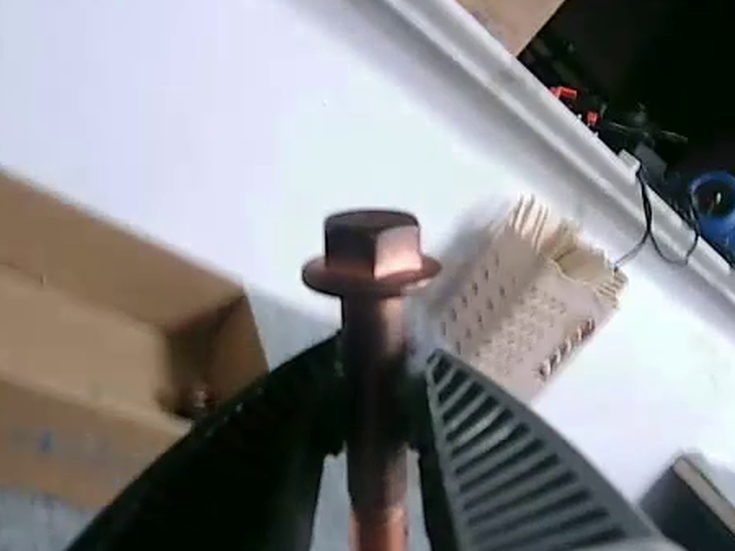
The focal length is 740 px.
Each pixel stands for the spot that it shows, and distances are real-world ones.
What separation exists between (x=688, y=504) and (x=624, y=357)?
403mm

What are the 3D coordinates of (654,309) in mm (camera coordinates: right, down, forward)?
(358, 43, 909)

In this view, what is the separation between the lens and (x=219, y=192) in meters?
0.527

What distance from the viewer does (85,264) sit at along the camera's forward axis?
402 mm

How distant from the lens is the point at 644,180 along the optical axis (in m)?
0.745

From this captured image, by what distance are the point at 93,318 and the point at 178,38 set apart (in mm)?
178

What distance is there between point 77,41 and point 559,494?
0.419 metres

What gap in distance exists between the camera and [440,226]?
0.658 meters

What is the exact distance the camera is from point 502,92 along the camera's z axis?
1.954ft

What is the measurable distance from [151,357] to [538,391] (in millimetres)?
452

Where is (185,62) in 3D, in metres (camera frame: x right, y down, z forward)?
(-0.115, -0.134, 0.466)

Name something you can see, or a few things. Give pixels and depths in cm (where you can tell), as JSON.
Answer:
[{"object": "copper bolt", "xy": [366, 260], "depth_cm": 11.1}, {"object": "cardboard box", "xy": [23, 358]}]

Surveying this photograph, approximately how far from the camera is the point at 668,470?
1.172m

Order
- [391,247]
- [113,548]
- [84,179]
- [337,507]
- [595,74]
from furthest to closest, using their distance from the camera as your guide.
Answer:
[595,74] → [84,179] → [337,507] → [391,247] → [113,548]

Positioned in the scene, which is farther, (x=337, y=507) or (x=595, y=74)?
(x=595, y=74)

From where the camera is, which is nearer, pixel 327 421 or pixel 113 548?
pixel 113 548

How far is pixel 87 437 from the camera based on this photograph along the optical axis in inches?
10.91

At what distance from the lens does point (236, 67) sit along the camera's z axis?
484 mm
